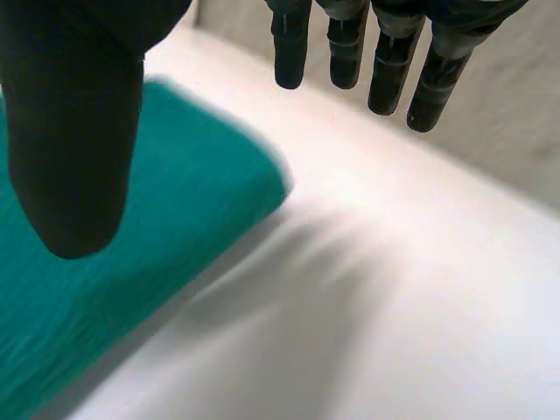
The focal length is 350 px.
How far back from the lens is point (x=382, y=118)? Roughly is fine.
Estimated at 25 in.
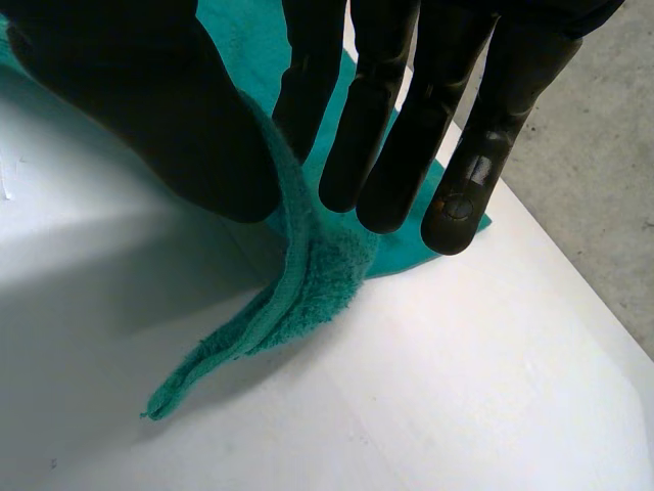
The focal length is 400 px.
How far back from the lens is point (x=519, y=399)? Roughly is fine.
Estimated at 11 in.
